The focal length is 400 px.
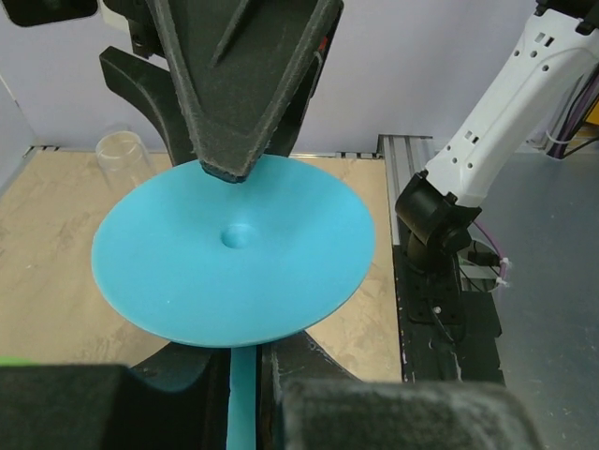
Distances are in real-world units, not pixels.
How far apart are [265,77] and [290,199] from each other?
3.4 centimetres

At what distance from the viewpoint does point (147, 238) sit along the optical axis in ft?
0.333

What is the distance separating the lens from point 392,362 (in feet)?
1.624

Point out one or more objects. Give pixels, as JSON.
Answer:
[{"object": "clear cup", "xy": [123, 151]}]

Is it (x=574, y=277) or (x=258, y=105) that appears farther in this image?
(x=574, y=277)

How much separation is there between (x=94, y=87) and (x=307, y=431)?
87.0cm

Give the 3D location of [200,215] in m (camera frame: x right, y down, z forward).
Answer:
(-0.027, -0.003, 0.109)

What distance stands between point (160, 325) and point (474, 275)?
557mm

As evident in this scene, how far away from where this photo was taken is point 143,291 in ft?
0.291

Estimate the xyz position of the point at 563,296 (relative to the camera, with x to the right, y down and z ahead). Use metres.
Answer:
(0.348, 0.095, 0.545)

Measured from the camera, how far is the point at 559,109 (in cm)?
69.7

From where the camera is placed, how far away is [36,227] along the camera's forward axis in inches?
25.90

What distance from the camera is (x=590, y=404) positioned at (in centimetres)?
45.5

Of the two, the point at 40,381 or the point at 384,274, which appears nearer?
the point at 40,381

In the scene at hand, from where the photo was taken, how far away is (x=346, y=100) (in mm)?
732

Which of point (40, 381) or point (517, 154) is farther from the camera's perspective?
point (517, 154)

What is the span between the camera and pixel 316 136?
2.614 feet
